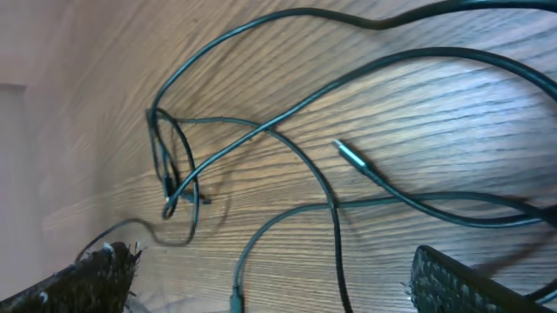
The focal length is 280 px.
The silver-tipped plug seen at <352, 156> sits 4 in from the gripper's fingertips.
